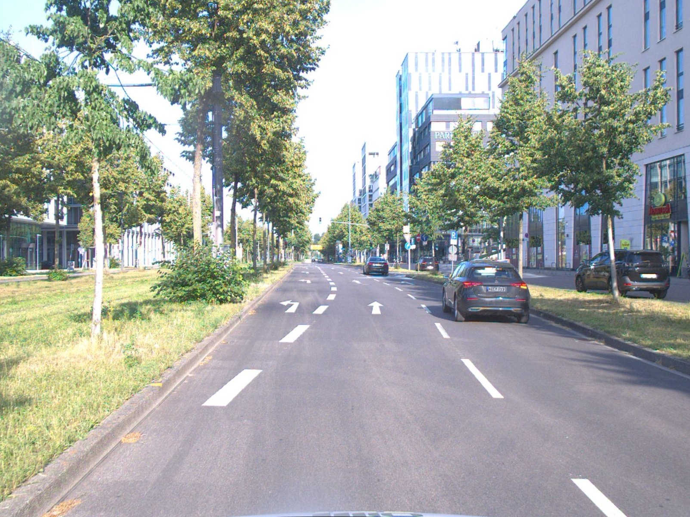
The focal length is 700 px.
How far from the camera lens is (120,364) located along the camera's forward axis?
332 inches

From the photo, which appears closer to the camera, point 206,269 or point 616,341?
point 616,341

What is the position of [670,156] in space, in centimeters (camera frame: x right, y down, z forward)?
(1966, -590, 4249)

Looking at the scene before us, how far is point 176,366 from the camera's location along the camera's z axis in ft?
28.2

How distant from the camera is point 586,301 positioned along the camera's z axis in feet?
70.6

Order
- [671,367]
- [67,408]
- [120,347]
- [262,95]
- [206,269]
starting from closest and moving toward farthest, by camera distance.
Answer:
[67,408] → [120,347] → [671,367] → [206,269] → [262,95]

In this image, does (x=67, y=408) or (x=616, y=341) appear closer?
(x=67, y=408)

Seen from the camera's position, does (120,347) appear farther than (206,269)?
No

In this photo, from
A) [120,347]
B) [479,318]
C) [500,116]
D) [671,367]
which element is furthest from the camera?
[500,116]

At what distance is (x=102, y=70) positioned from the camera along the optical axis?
10.4 m

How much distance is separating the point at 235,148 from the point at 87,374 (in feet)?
69.5

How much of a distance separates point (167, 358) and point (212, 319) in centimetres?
419

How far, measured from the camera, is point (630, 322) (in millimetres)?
14840

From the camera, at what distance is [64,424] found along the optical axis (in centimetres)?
549

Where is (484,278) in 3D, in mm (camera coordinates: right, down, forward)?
(3240, 444, 16239)

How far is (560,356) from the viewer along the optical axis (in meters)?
11.4

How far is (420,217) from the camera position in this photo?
49.3 m

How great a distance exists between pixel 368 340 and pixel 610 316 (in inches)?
248

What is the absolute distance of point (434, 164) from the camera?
1519 inches

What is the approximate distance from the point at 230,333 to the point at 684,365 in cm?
793

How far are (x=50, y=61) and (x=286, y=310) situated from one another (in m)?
11.0

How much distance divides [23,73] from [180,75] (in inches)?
75.6

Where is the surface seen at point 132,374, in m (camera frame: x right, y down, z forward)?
(-2.34, 1.22, 7.63)
